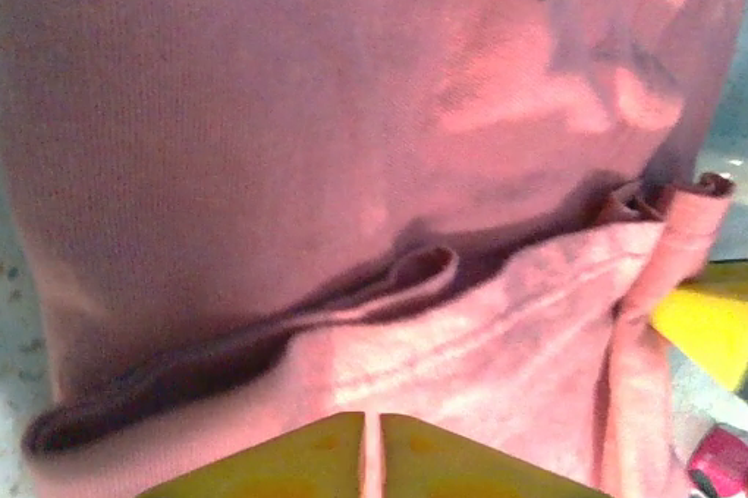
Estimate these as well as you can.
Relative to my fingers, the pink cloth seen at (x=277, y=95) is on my left.
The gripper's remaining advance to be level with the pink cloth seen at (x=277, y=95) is 0.03 metres.
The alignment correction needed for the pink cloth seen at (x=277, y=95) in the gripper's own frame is 0.02 metres left and 0.05 metres up.
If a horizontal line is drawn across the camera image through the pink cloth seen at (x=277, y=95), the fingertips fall below it.
